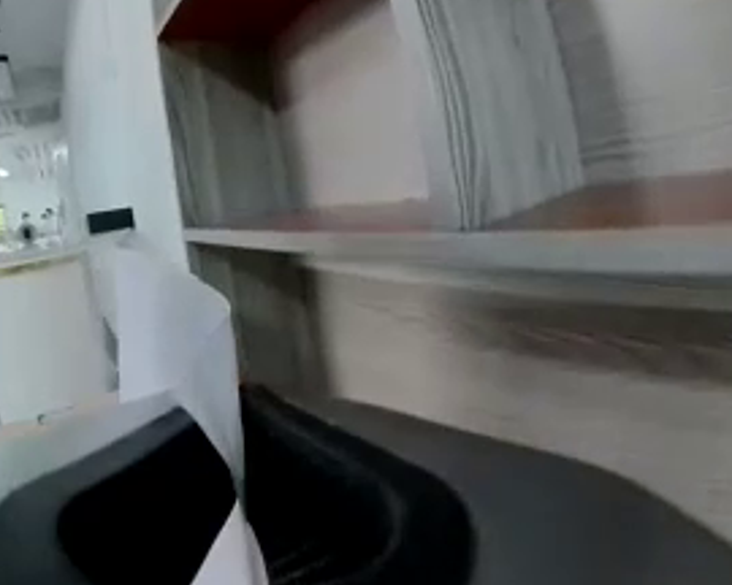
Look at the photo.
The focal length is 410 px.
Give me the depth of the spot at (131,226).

roughly 118.1 centimeters

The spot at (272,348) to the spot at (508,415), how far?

roughly 25.2 centimeters

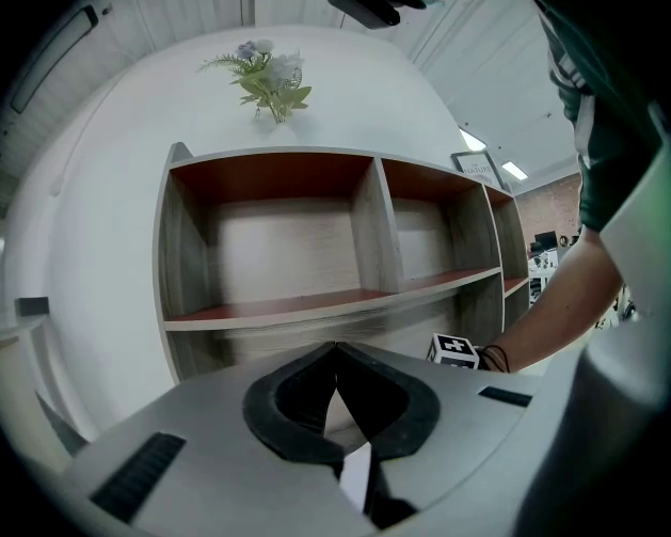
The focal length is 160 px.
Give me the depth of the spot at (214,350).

roughly 23.1 centimeters

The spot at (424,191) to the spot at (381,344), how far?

roughly 37.5 centimeters

